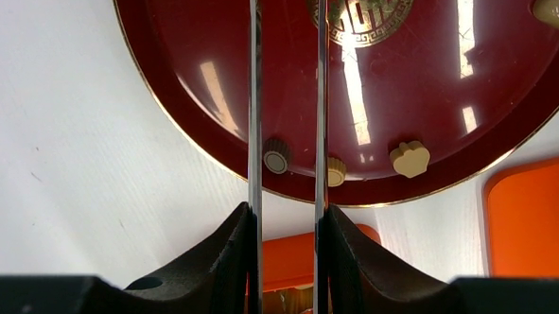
How far ahead of the fingertips is the round red plate at x=445, y=63, measured along the gripper's pointing direction? Reply in plain English.
Around 13.3 centimetres forward.
How far am I from the cream heart at x=558, y=8, measured at the fingertips? Reply in plain English.
It measures 21.3 centimetres.
State whether the round red plate at x=445, y=63 appears left or right of the gripper. Reply in plain English.
Right, no doubt.
